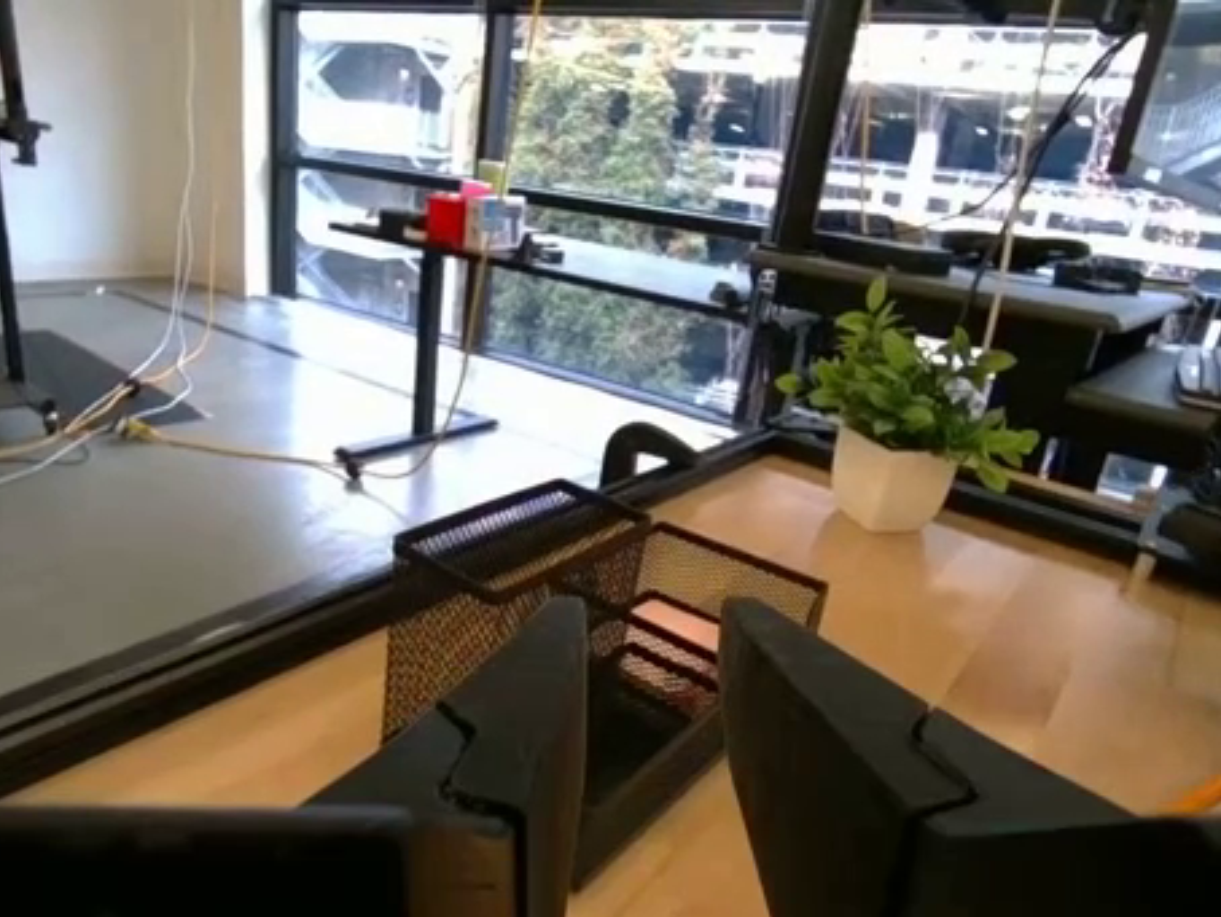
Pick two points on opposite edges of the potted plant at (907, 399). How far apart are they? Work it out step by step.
Real size ≈ 14.3 cm
Endpoints: (862, 310), (950, 482)
Size in the image = √((950 - 862)² + (482 - 310)²) = 193 px
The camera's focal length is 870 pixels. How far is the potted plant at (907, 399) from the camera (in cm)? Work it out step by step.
Distance from the camera = focal length · real size / size in the image = 870 · 14.3 / 193 = 64.5 cm
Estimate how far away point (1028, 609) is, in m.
0.567
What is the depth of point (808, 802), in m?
0.079
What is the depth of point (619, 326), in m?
3.598
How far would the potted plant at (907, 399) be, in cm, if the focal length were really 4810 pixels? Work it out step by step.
Distance from the camera = focal length · real size / size in the image = 4810 · 14.3 / 193 = 356.4 cm
